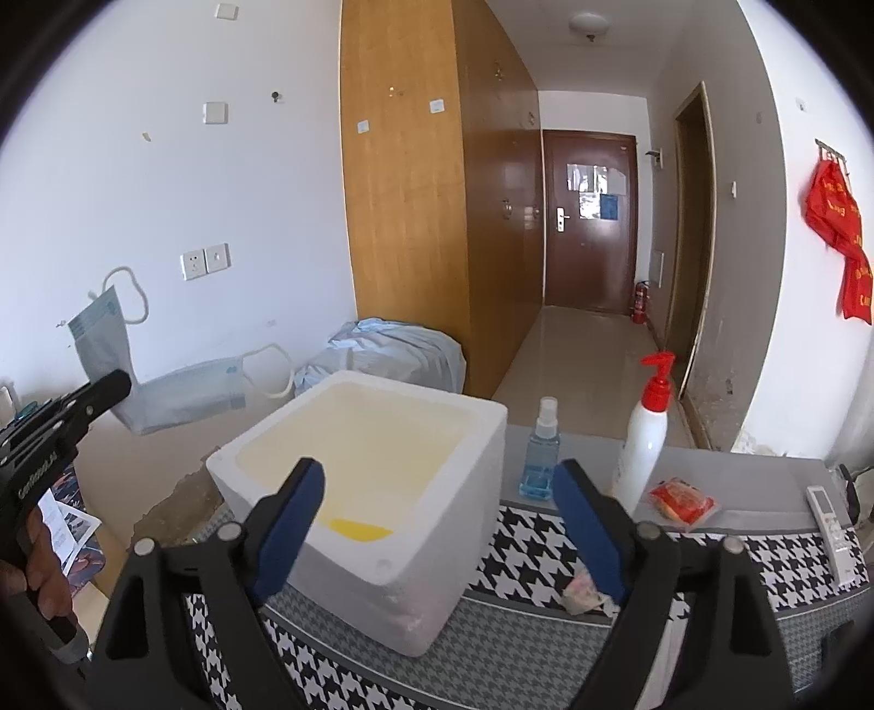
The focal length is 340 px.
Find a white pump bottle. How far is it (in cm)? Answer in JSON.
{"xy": [648, 431], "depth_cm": 25.4}
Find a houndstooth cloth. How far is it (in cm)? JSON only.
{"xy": [535, 550], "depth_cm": 30.0}
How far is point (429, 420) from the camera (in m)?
0.28
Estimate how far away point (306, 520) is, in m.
0.09
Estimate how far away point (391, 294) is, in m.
1.50
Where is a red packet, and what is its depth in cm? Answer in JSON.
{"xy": [682, 499], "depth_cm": 29.3}
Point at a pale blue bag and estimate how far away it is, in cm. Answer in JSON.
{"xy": [383, 354], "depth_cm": 132.0}
